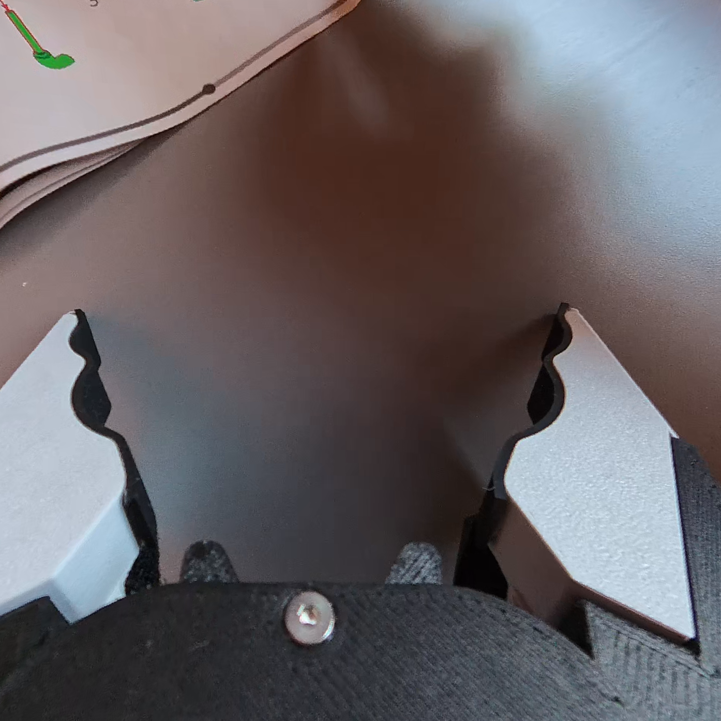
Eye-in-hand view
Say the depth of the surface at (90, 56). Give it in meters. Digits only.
0.141
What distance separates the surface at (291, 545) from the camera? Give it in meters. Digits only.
0.131
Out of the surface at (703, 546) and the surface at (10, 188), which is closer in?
surface at (703, 546)
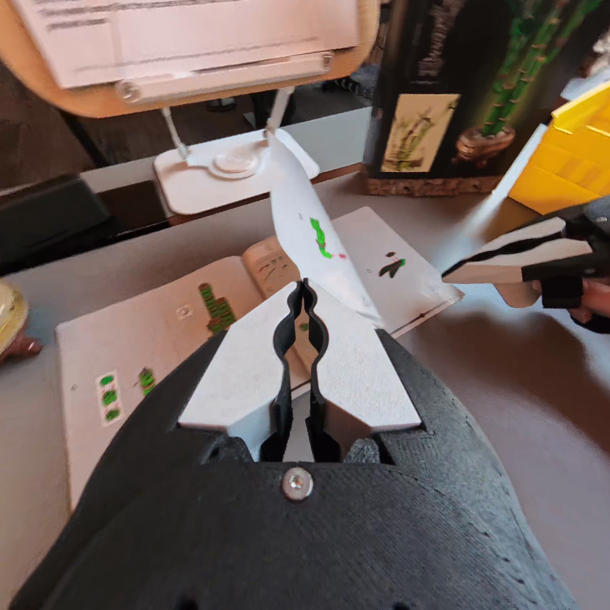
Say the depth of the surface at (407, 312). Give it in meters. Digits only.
0.272
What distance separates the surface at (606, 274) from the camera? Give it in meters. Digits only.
0.179
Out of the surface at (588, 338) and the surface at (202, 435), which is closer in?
surface at (202, 435)
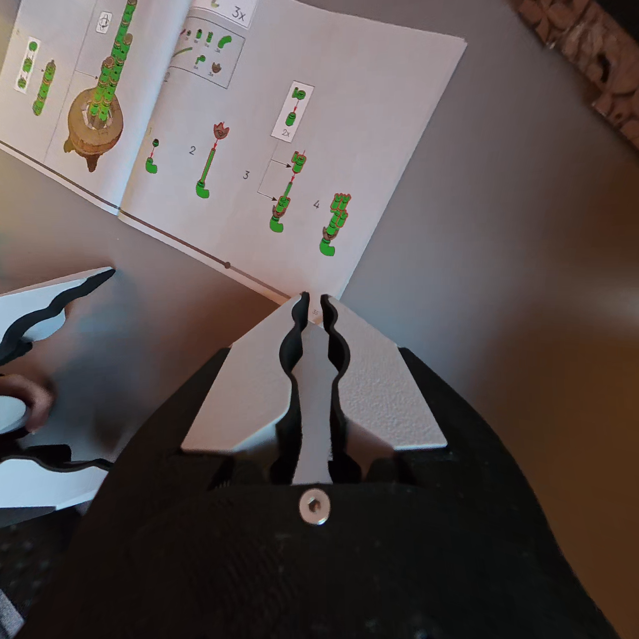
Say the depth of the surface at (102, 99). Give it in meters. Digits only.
0.214
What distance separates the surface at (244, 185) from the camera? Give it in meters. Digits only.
0.184
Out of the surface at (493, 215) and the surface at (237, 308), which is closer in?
surface at (493, 215)
